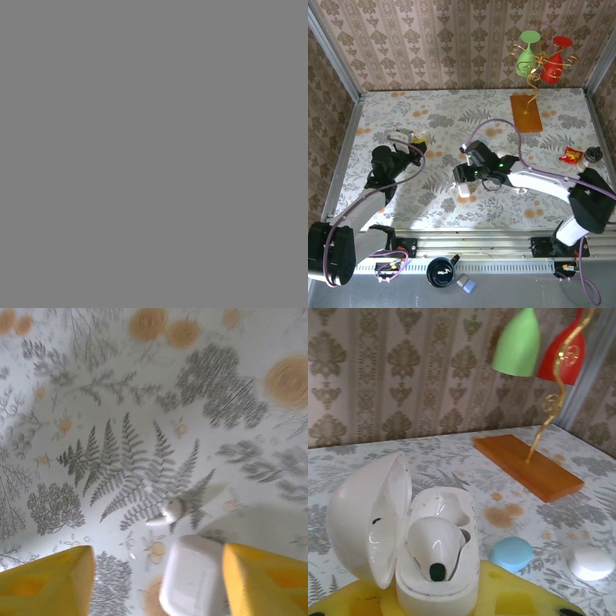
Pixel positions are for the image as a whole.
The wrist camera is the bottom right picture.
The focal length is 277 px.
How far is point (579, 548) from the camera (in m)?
0.378
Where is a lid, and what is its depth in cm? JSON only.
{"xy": [367, 517], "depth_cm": 6.0}
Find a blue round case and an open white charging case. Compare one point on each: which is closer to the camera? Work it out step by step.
Blue round case: pixel (511, 554), depth ≈ 34.7 cm
Open white charging case: pixel (441, 590), depth ≈ 5.9 cm
Comparison: 5.9 < 34.7
Closer to the camera: open white charging case
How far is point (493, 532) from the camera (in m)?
0.409
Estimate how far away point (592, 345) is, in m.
0.751
